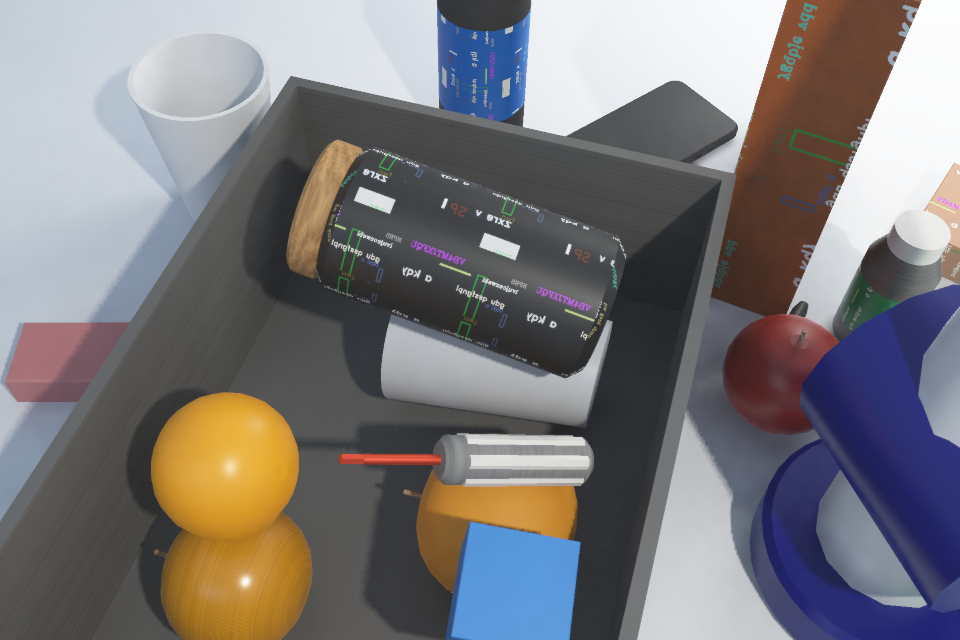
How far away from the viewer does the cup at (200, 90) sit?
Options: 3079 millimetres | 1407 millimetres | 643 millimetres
643 millimetres
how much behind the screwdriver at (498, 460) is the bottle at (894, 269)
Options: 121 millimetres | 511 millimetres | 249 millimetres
121 millimetres
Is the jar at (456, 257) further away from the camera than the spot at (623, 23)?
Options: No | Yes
No
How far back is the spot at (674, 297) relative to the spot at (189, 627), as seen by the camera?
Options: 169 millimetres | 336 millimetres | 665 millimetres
169 millimetres
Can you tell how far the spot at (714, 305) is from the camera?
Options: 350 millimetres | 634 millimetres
634 millimetres
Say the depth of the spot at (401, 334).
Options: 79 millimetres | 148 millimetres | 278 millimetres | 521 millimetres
521 millimetres
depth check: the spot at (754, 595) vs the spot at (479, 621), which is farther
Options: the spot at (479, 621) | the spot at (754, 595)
the spot at (754, 595)
